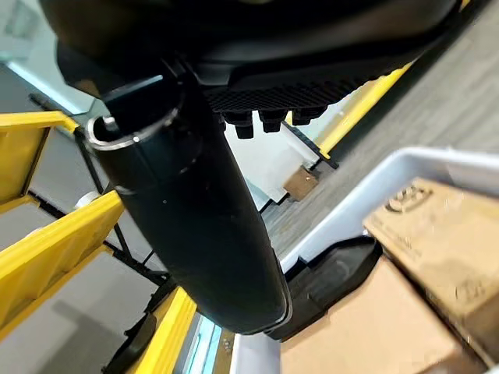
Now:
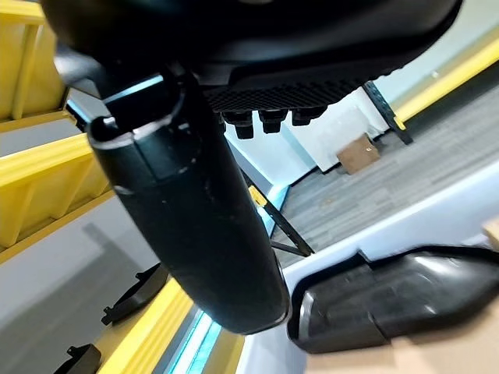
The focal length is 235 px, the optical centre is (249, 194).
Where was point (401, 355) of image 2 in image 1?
[333, 316]
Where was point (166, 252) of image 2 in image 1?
on the gripper
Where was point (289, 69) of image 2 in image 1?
on the gripper
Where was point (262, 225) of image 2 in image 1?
on the gripper
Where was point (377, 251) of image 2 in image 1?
[310, 254]
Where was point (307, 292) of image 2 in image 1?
hidden
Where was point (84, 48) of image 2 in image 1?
on the gripper
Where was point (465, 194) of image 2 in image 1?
[343, 206]
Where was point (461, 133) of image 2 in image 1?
[369, 155]
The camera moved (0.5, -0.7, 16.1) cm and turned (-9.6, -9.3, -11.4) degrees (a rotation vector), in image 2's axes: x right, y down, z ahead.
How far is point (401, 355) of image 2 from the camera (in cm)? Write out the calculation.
Same point in image 1: (333, 316)
Lens distortion: small
Corrected for the turn = (333, 316) rotated by (9.6, 9.3, 11.4) degrees = (348, 293)
Shift in y = 293 - 355 = -62 px
Pixels from centre = 293 - 194 = 99 px
Depth = (focal length × move down - pixels from centre × move ahead) / shift = (235 × (-0.7) - 99 × 16.1) / (-62) = (-164.5 - 1593.9) / (-62) = -1758.4 / (-62) = 28.4 cm
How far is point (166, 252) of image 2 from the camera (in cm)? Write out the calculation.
Same point in image 1: it moves with the camera, so can't triangulate
Depth by eye ≈ 6.3 cm
